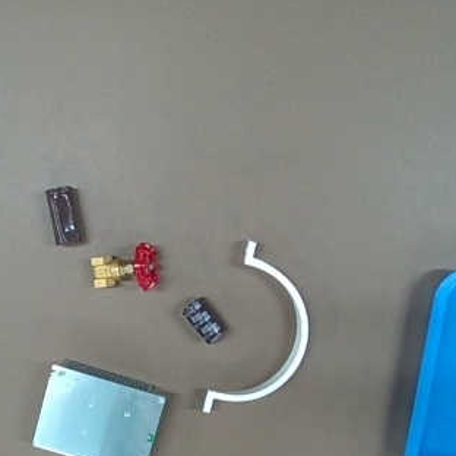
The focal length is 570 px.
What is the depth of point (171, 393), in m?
0.661
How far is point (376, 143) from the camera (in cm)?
61.5
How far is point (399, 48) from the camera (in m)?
0.601
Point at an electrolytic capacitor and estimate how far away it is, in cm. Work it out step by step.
Pixel: (202, 319)
Edges: (188, 301), (221, 338)
Span in pixels = √((221 - 188)² + (338 - 301)²) = 50 px
Real span ≈ 5.5 cm
Depth = focal length × real span / span in pixels = 570 × 5.5 / 50 = 62.7 cm
